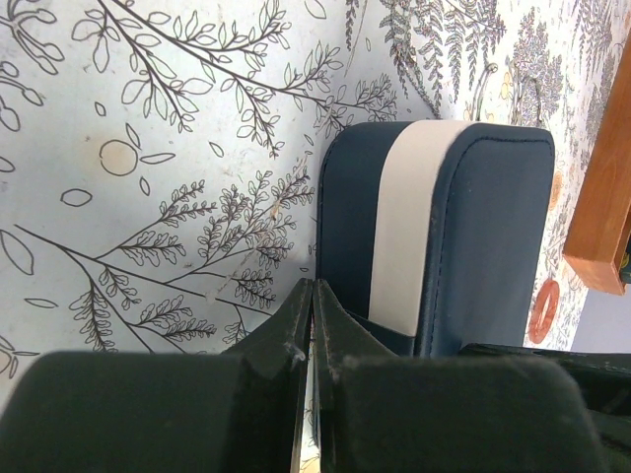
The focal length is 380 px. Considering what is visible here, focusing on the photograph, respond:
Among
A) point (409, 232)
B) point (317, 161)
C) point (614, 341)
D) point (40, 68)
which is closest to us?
point (40, 68)

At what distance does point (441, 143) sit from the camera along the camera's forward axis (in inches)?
4.37

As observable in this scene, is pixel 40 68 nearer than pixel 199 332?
Yes

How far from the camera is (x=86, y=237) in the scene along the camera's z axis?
9.4cm

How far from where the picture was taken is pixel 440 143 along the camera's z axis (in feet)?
0.365

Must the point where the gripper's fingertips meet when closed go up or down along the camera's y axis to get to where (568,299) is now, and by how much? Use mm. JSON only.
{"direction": "down", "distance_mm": 63}

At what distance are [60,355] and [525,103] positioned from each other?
1.031 feet

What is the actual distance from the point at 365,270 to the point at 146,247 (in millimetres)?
69

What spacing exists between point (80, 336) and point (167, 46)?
7.8 centimetres

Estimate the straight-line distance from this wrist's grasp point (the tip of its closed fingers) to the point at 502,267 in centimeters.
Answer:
7.8

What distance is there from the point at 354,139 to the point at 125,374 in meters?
0.118

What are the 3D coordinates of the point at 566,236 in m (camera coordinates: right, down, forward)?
(0.293, -0.007, 0.447)

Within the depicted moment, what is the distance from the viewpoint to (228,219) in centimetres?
12.1

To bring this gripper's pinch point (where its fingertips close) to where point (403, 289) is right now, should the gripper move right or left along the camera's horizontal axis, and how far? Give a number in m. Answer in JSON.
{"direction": "right", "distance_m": 0.031}

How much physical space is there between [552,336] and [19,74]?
599 millimetres

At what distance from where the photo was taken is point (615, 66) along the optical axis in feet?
1.466

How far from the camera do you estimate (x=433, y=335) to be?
12.1cm

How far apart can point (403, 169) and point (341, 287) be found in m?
0.051

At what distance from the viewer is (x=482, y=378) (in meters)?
0.033

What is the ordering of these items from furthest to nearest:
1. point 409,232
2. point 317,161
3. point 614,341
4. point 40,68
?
point 614,341
point 317,161
point 409,232
point 40,68

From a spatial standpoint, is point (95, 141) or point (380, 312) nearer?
point (95, 141)

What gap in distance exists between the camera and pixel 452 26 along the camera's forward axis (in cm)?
18.7

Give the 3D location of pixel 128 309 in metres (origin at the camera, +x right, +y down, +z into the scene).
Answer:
(-0.052, 0.019, 0.105)

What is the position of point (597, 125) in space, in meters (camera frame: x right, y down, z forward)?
(0.331, -0.137, 0.447)

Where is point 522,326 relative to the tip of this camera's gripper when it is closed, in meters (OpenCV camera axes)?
(0.108, 0.025, 0.044)

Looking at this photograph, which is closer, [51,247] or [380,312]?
[51,247]

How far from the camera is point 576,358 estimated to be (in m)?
0.128
